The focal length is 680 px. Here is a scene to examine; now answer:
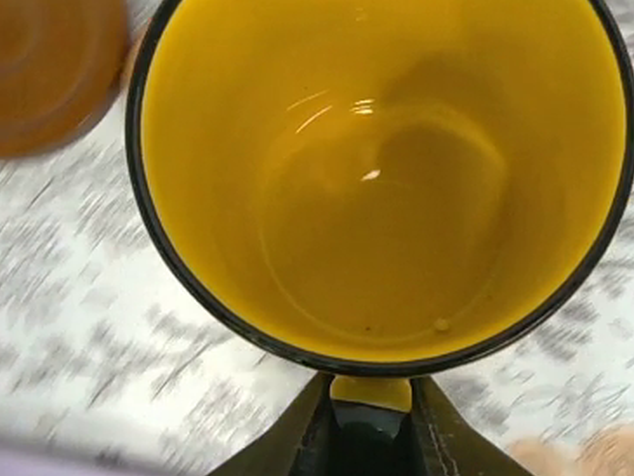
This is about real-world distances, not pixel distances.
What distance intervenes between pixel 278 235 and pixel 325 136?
27mm

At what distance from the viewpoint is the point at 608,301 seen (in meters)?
0.279

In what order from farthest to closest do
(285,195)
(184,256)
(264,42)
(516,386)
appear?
(516,386)
(285,195)
(264,42)
(184,256)

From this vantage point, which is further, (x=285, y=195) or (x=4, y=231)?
(x=4, y=231)

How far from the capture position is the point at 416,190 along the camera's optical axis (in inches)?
6.75

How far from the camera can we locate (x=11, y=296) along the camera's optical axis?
0.947 feet

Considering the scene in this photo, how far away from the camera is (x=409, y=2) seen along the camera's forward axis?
5.65 inches

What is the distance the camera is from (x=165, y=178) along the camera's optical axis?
0.124 meters

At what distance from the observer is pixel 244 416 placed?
11.09 inches

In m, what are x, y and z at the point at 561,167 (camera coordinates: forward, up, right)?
(0.131, 0.014, 0.048)

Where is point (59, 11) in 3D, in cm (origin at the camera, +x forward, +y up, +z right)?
(28.7, 8.9, -10.1)

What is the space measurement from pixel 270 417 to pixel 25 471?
102 mm

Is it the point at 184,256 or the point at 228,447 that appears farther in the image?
the point at 228,447

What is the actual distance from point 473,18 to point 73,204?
20.2cm

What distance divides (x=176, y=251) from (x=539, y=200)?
74mm

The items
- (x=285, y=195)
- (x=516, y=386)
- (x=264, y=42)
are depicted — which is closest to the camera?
(x=264, y=42)

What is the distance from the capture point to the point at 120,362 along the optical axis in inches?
11.22

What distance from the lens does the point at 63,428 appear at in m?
0.284

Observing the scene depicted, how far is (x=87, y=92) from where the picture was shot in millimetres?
283

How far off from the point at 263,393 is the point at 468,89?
16.9cm

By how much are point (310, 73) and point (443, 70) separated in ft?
0.099

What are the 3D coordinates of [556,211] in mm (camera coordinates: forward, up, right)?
(130, 5, 47)
